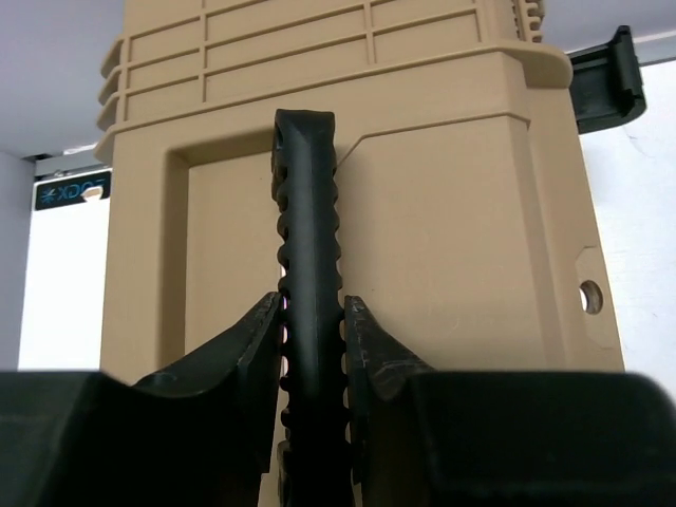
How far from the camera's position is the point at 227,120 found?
19.7 cm

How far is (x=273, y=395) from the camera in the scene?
0.116 meters

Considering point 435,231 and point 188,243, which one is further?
point 188,243

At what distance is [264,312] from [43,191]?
1.711ft

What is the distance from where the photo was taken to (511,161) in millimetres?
160

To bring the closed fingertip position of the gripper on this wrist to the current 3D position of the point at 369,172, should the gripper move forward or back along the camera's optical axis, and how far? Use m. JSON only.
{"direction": "forward", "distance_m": 0.023}

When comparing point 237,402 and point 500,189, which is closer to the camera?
point 237,402

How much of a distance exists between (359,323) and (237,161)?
0.430 ft

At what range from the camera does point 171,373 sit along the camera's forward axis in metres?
0.078

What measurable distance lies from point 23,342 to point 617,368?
56.9 cm

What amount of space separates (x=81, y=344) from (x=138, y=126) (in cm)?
33.9

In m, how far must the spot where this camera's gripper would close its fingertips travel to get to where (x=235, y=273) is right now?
0.066

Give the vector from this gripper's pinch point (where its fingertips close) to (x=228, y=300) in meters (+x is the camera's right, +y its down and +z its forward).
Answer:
(-0.043, 0.004, 0.049)

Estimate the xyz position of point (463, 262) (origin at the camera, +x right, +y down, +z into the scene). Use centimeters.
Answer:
(5.0, 0.2, 15.7)

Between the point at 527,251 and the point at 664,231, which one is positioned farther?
the point at 664,231

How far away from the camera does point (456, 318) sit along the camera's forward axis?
0.503 ft

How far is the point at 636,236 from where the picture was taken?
0.342 m

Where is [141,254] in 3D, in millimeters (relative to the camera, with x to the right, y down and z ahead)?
(-90, -2, 197)

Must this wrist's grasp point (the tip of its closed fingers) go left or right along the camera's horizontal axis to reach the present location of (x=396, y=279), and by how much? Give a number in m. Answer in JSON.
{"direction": "right", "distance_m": 0.031}

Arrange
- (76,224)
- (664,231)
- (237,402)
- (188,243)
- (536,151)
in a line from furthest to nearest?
(76,224), (664,231), (188,243), (536,151), (237,402)

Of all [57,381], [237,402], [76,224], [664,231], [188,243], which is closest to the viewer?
[57,381]

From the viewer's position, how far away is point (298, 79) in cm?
19.0

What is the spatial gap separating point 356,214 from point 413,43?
7.9 centimetres

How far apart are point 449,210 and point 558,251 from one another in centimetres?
5.3

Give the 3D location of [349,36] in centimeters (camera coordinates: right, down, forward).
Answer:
(0.9, -9.9, 18.5)

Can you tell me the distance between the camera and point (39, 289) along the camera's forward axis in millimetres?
481

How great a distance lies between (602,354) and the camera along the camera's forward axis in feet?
0.566
